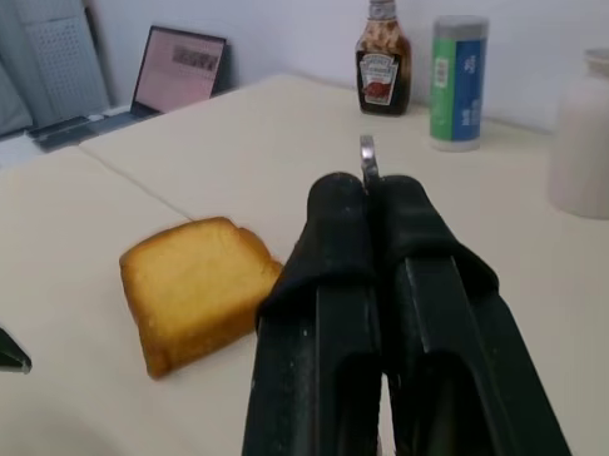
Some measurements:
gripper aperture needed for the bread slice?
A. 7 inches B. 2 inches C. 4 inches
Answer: C. 4 inches
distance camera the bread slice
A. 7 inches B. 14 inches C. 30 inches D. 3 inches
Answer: B. 14 inches
